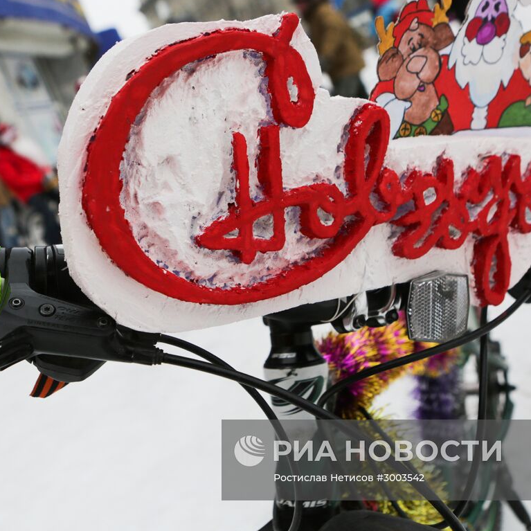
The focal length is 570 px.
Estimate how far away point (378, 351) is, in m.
1.076
